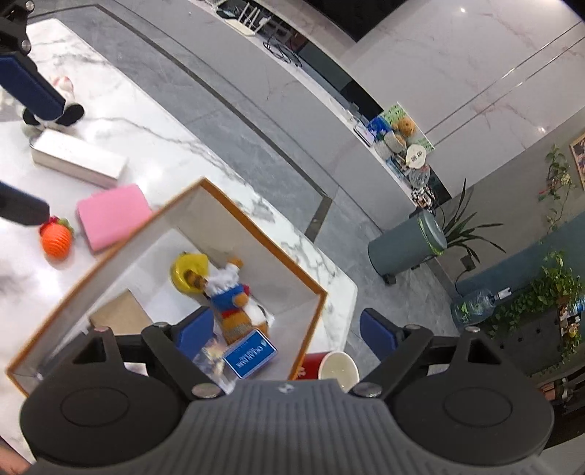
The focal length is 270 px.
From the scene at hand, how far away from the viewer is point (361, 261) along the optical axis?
141.6 cm

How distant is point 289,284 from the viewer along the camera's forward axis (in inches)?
14.07

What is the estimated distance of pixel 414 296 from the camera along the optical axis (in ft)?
5.412

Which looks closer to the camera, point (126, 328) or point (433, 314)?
point (126, 328)

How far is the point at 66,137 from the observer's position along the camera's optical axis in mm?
280

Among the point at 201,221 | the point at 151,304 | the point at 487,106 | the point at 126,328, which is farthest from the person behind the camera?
the point at 487,106

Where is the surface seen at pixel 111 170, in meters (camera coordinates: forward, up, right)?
(0.315, 0.108, -0.248)

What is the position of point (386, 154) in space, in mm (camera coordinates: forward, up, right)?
(1490, 554, 578)

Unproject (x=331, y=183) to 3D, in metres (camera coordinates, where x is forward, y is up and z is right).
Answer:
(1.585, 0.381, 0.251)

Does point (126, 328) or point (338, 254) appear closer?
point (126, 328)

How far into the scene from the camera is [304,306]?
36.2 cm

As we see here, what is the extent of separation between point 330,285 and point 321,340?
124 millimetres

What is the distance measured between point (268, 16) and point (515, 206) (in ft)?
6.801

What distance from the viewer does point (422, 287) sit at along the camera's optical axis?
178.0cm

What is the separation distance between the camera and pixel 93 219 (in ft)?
0.909

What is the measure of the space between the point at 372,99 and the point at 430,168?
0.583m

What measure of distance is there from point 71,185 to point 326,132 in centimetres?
138.8

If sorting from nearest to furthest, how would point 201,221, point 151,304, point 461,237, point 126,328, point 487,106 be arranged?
1. point 126,328
2. point 151,304
3. point 201,221
4. point 487,106
5. point 461,237

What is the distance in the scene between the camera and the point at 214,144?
43.74 inches

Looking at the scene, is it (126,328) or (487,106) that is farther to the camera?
(487,106)

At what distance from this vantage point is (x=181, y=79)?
1.172m

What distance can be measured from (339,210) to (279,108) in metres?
0.691

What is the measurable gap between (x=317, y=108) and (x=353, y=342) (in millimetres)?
1214
